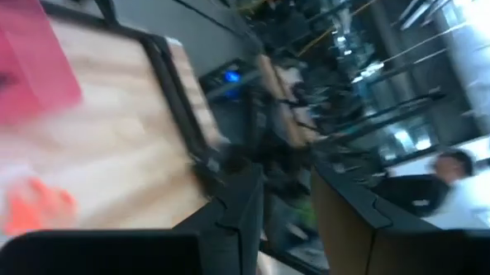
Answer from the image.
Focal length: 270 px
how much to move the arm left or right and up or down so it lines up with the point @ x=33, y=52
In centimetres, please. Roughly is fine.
Left 33 cm and up 3 cm
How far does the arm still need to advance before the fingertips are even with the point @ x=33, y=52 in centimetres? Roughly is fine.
28 cm
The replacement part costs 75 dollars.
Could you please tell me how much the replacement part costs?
The replacement part costs 75 dollars.
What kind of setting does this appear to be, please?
It appears to be a cluttered indoor workspace, such as a workshop or lab.
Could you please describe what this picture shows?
This blurry, tilted view shows dark gripper fingers in the foreground, a light surface with a pink object and an orange-red object on it, and a cluttered room with dark equipment and a blue light behind.
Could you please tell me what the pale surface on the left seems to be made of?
It seems to be made of light-coloured wood.
